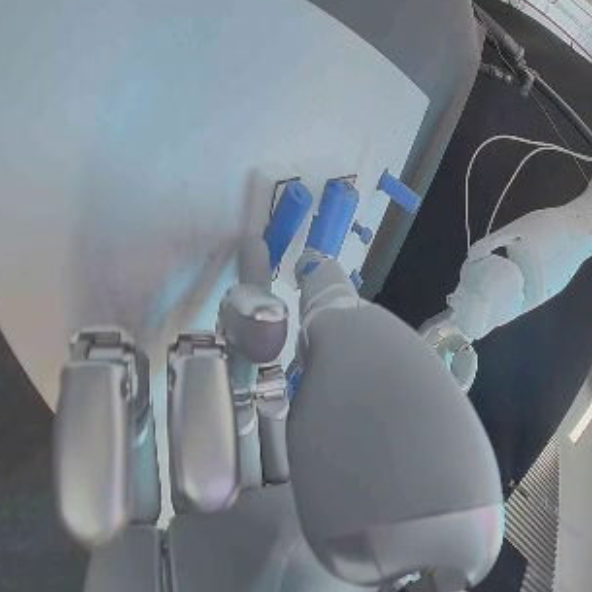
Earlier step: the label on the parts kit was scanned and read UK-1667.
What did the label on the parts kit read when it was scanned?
The label on the parts kit read UK-1667.
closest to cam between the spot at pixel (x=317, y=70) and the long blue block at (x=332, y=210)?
The spot at pixel (x=317, y=70).
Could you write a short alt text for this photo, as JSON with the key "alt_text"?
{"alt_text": "Wrist-camera view of a grey robotic hand reaching toward several pieces on a pale tabletop, with a white robot arm to the right."}
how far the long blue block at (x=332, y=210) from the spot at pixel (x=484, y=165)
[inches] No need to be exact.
Around 26 inches.
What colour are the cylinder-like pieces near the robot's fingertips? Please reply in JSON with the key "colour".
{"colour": "blue"}
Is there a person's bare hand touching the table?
No, only a robotic hand.
